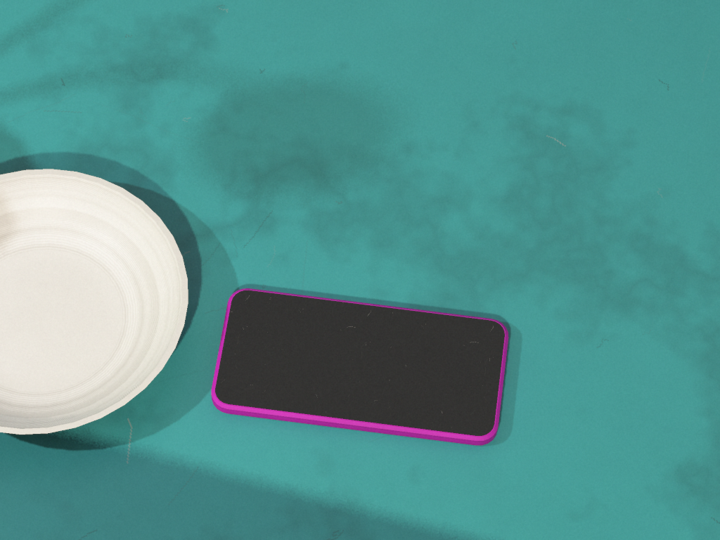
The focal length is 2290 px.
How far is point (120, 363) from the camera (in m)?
1.137
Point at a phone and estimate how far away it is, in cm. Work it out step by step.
Pixel: (361, 366)
Endpoints: (218, 348), (502, 384)
Size in pixels = sqrt((502 - 218)^2 + (384 - 348)^2) = 286 px
True size: about 14.2 cm
Distance from the camera = focal length * true size / size in pixels = 2290 * 14.2 / 286 = 113.7 cm
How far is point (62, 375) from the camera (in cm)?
113.6
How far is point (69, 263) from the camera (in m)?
1.168
